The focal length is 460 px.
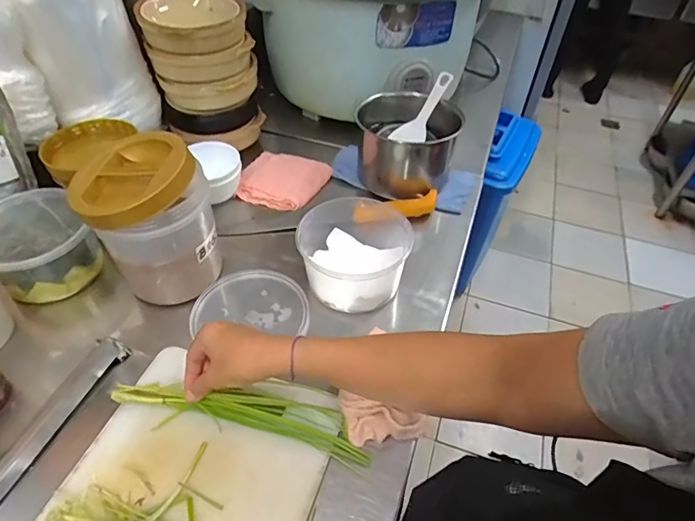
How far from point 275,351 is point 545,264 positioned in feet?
6.028

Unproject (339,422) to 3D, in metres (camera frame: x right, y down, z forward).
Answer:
(-0.008, 0.171, 0.488)

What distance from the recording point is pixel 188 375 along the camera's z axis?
49.2 centimetres

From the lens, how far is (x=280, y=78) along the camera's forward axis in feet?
3.099

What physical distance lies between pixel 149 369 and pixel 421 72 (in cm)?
66.4

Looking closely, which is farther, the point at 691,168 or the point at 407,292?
the point at 691,168

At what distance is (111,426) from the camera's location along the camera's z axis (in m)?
0.481

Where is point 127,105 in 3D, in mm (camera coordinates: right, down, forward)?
(-338, -237, 710)

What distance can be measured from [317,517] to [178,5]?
0.747 meters

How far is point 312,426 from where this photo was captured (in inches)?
18.98

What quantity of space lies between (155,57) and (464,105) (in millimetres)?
836

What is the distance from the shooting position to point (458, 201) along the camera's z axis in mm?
770

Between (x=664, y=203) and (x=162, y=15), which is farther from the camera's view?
(x=664, y=203)

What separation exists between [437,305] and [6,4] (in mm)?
645

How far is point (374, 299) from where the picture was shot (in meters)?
0.591

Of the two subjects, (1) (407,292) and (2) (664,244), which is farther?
(2) (664,244)

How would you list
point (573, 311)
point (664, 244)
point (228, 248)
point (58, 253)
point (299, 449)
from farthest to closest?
point (664, 244)
point (573, 311)
point (228, 248)
point (58, 253)
point (299, 449)

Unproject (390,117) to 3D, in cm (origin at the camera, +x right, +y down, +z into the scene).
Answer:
(7.9, -26.0, 84.2)

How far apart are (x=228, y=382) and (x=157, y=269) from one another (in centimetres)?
20.1

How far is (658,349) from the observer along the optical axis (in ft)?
0.872

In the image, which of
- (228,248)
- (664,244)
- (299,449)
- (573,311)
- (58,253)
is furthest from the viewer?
(664,244)

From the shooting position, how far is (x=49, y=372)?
67.3cm

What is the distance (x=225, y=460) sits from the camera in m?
0.464
